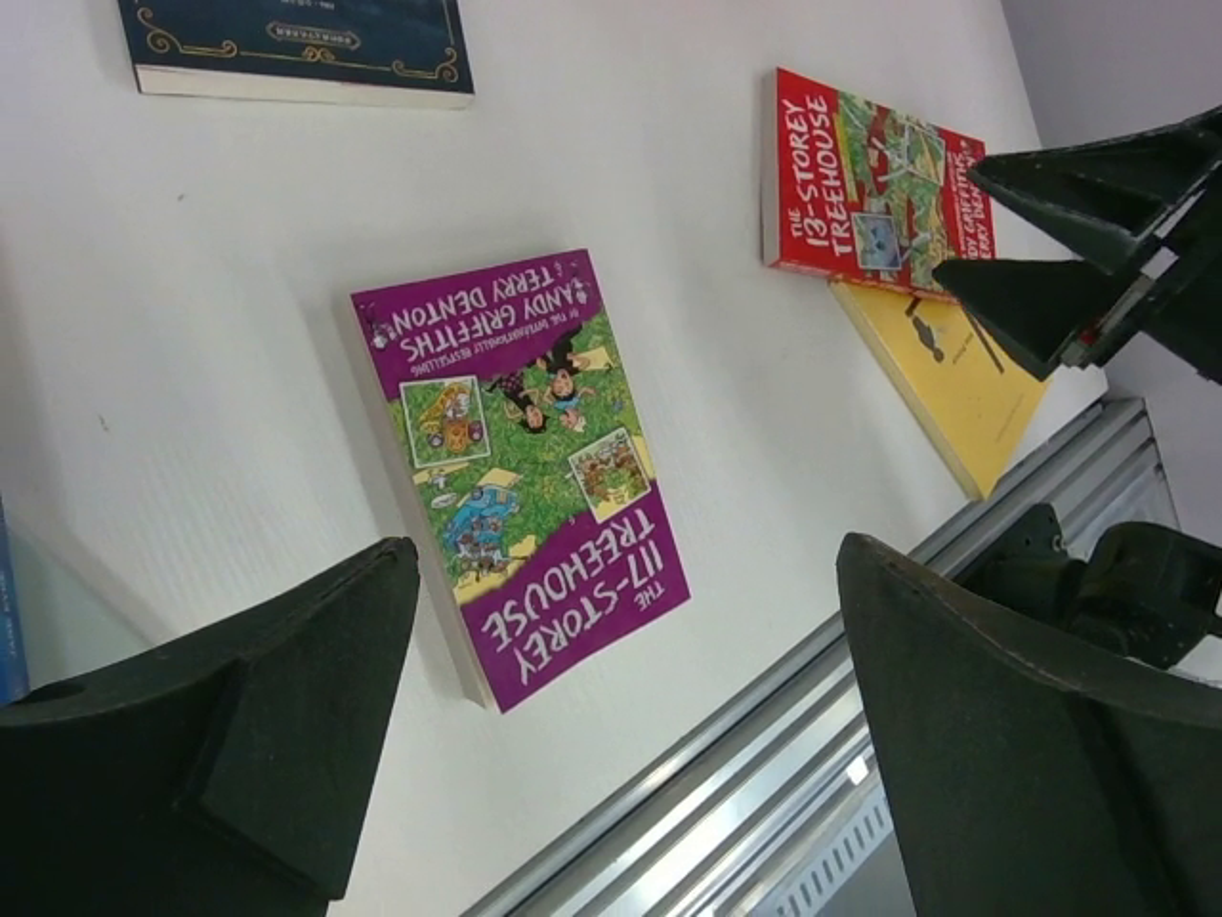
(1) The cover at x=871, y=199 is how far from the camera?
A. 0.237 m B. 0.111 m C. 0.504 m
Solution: C
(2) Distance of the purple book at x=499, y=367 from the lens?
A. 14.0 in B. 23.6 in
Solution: A
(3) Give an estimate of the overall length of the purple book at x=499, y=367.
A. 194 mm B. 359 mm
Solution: A
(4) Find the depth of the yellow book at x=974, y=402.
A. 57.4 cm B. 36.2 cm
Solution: A
